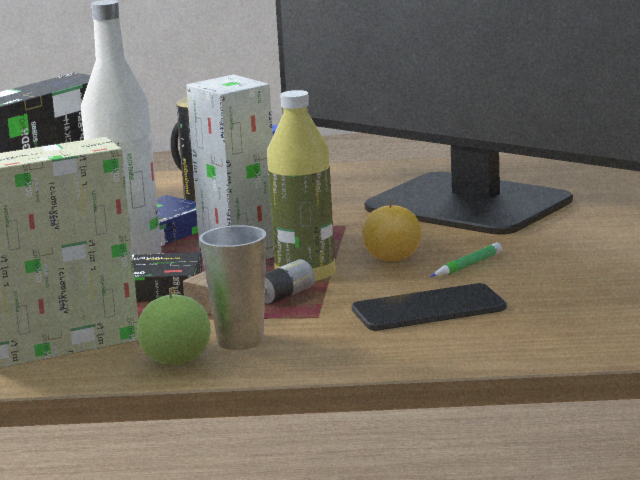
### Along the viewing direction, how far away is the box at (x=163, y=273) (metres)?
1.84 m

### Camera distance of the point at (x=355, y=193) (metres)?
2.19 m

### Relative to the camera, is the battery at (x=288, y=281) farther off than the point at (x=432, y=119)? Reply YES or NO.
NO

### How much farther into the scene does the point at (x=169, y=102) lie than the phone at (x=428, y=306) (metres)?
3.34 m

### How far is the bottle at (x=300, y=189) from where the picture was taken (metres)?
1.84 m

